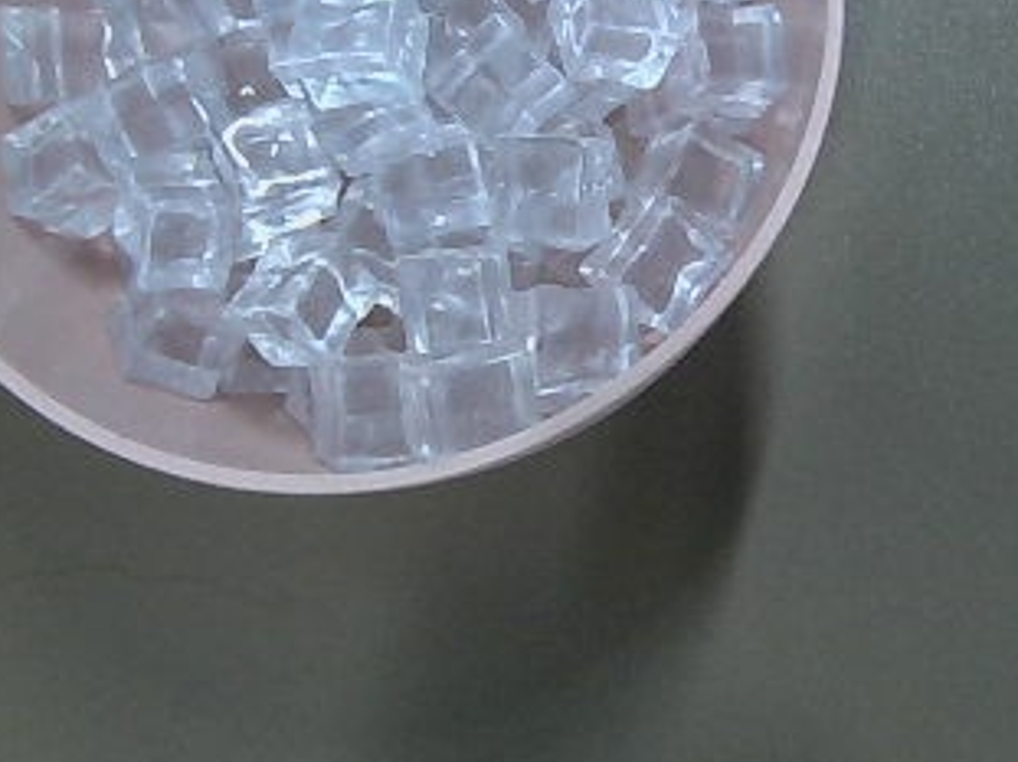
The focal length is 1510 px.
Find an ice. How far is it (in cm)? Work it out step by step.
Position in the image: (54, 63)
Edge pixels: (52, 8), (52, 103)
Span in the image = 103 - 8 = 95 px
Real span: about 2.2 cm
Distance from the camera = focal length * real span / span in the image = 1510 * 2.2 / 95 = 35.0 cm
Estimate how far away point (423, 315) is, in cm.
32.6
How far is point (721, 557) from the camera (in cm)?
37.2
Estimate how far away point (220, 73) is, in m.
0.35
